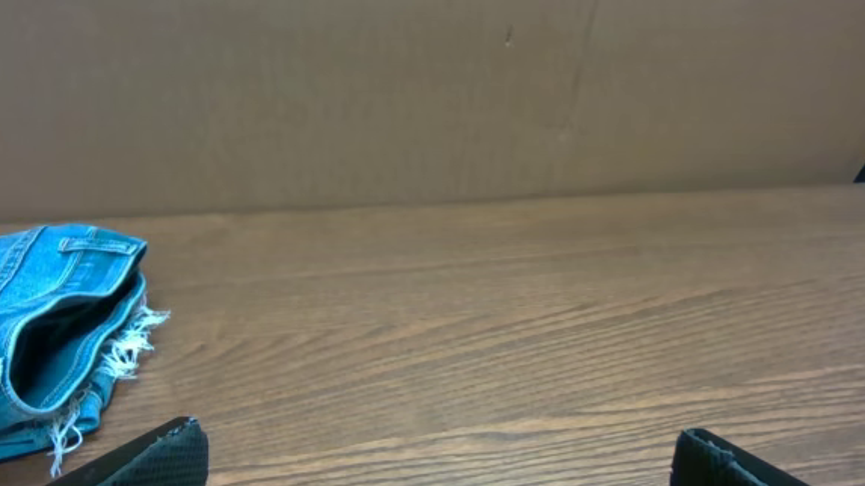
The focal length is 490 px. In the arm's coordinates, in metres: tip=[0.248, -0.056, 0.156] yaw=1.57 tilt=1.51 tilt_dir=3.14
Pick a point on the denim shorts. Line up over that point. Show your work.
Denim shorts: at (30, 378)
Where the gripper would land: below the picture
Error right in the picture: about -0.226 m
Error up in the picture: about 0.142 m
Picture right, in the arm's axes = (cos(yaw), sin(yaw)) = (cos(1.57), sin(1.57)) = (0.001, 1.000)
Picture up, in the arm's axes = (-sin(yaw), cos(yaw)) = (-1.000, 0.001)
Move = error right * picture right + error up * picture up = -0.226 * (0.001, 1.000) + 0.142 * (-1.000, 0.001) = (-0.142, -0.226) m
Target = tip + move = (0.248, -0.056) + (-0.142, -0.226) = (0.106, -0.282) m
Distance to move = sqrt((-0.142)^2 + (-0.226)^2) = 0.267 m
Lined up already (within 0.02 m)? 0.267 >= 0.02, so no
